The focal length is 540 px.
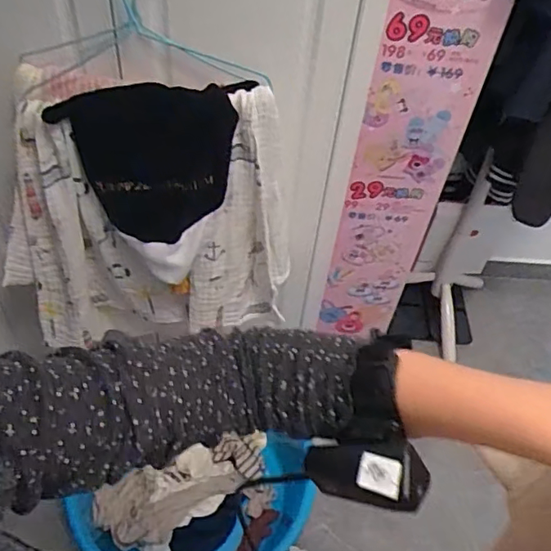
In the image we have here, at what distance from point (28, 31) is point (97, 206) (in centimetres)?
29.5

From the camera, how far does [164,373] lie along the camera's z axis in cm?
31.2

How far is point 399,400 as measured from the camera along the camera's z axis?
312 mm

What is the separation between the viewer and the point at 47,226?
998 millimetres

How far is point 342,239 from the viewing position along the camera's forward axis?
1425 millimetres

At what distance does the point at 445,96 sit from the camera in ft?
3.665

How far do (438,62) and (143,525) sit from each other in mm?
1204

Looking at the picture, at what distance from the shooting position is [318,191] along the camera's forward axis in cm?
127.9

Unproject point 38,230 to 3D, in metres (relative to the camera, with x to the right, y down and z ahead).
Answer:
(-0.445, -0.084, 1.014)

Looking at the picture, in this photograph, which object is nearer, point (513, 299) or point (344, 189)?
point (344, 189)

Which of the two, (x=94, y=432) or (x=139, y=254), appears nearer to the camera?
(x=94, y=432)

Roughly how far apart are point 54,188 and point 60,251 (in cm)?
13.3

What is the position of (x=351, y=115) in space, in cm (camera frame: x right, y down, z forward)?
(16.0, -33.5, 112.4)

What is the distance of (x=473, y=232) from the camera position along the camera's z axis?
5.462ft

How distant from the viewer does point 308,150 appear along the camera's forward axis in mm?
1224

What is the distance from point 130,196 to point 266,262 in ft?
0.984

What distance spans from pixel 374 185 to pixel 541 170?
375mm

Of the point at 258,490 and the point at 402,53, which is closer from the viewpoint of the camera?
the point at 402,53

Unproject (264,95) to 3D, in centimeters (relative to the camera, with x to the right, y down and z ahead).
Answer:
(-1.7, -28.5, 84.9)

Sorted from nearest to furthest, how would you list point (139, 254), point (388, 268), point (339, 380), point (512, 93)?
point (339, 380)
point (139, 254)
point (512, 93)
point (388, 268)

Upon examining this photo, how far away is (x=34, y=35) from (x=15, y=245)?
393 mm

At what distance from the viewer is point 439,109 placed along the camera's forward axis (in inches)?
44.74

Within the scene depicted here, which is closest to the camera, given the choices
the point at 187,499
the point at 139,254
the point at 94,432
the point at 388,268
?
the point at 94,432
